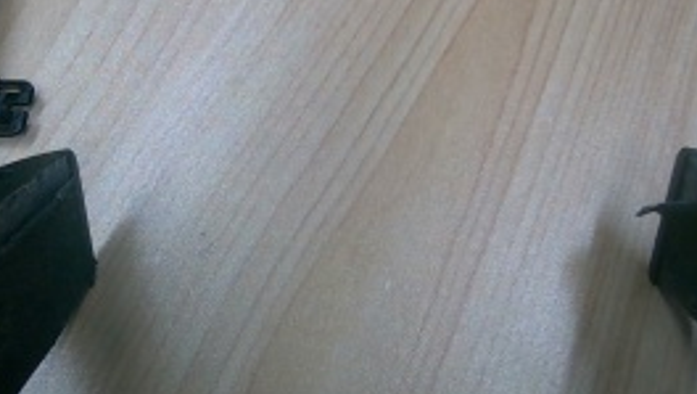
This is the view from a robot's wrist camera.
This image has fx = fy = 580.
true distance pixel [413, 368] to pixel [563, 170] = 4.5 cm
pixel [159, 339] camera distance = 9.1 cm
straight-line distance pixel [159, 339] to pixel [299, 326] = 2.2 cm
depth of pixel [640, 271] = 9.9 cm
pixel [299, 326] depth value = 9.3 cm
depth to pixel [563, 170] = 10.4 cm
